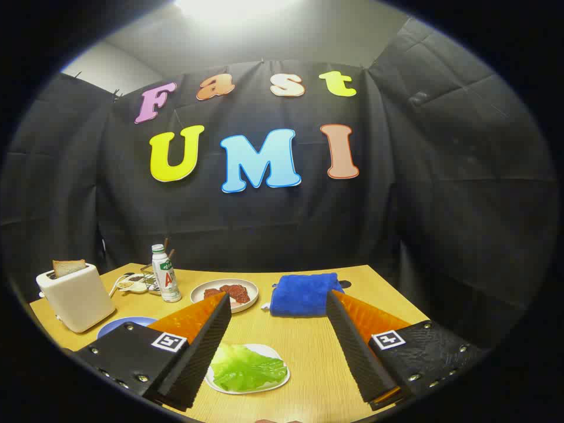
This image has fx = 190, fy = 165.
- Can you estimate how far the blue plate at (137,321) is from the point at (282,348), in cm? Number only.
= 34.0
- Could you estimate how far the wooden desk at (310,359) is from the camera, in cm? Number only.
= 24.3
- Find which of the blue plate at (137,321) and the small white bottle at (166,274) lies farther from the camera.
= small white bottle
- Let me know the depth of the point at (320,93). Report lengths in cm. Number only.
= 83.7
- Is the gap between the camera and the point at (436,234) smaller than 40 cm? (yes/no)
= No.
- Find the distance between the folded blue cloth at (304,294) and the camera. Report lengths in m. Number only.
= 0.437
